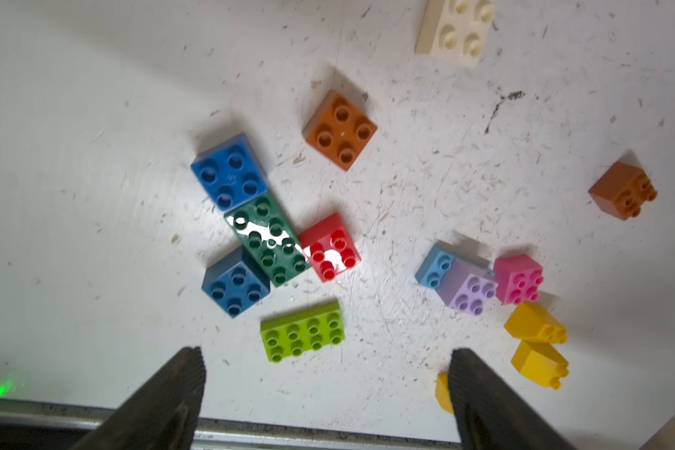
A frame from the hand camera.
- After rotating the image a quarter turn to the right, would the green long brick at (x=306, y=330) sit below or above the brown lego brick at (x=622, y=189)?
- Above.
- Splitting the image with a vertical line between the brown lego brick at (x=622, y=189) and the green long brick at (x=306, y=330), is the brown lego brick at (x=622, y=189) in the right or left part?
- Right.
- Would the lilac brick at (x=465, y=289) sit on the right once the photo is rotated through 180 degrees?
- No.
